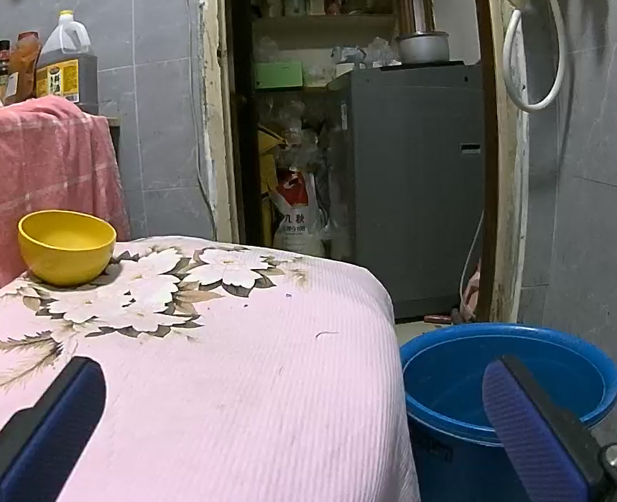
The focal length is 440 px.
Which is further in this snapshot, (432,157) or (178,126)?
(432,157)

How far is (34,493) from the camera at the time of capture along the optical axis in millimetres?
65

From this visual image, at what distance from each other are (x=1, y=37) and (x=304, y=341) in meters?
1.103

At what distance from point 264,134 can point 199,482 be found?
1.730 meters

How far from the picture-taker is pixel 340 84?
141.3cm

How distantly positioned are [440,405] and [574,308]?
58.8cm

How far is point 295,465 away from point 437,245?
124.9 cm

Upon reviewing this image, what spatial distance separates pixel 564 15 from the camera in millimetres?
806

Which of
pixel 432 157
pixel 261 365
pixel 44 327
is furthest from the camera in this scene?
pixel 432 157

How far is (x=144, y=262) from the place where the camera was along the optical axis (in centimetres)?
58.5

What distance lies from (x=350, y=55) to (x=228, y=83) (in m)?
1.393

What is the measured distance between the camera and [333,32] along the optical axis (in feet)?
6.891

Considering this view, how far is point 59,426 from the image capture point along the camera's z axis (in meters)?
0.080

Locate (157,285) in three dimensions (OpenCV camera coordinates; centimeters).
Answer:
(-18.8, 4.3, 52.8)

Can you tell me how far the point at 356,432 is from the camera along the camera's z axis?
295mm

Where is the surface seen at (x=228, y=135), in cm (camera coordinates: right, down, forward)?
(-18.5, -26.9, 99.5)

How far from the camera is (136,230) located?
98.9 cm

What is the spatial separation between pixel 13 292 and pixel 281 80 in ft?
5.852

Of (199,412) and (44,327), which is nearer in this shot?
(199,412)

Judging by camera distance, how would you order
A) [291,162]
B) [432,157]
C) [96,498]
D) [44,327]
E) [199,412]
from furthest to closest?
1. [291,162]
2. [432,157]
3. [44,327]
4. [199,412]
5. [96,498]

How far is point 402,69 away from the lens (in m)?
1.265

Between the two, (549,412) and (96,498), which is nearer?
(549,412)

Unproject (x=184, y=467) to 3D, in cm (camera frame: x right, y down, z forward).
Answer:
(-7.5, 13.5, 24.2)
